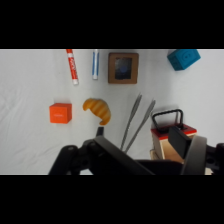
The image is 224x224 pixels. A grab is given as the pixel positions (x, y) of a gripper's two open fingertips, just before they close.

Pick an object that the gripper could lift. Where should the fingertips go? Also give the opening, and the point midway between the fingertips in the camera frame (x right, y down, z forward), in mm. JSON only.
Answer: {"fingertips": [[59, 99], [60, 124]], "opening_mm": 90, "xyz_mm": [-180, -3, 416]}

